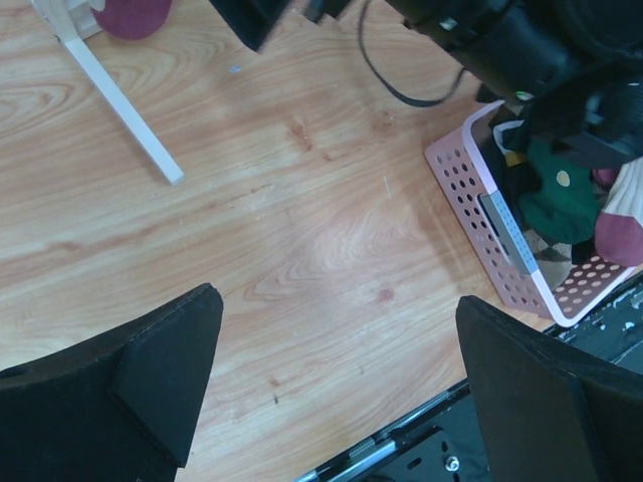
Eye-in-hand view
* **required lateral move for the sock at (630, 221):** Right
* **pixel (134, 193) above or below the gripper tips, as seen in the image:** Above
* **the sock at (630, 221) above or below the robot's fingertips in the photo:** Above
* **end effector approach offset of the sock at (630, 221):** 19.2 cm
